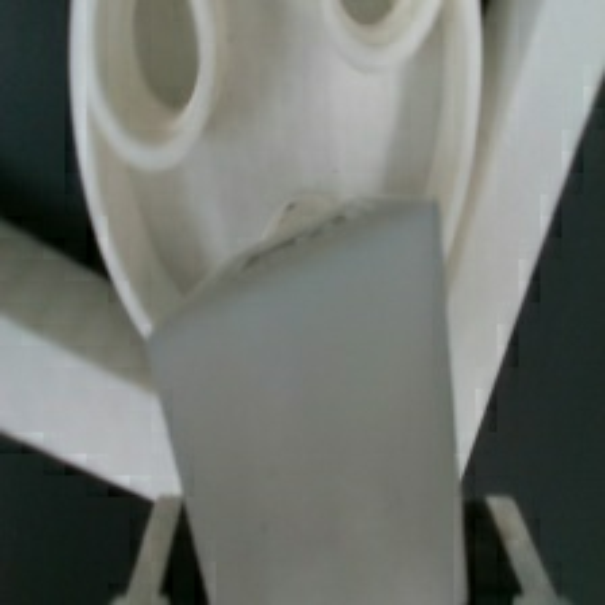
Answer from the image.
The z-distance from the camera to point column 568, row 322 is 15.5 centimetres.
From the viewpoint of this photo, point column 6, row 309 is 11.9 centimetres away.
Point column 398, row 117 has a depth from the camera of 13.4 centimetres.
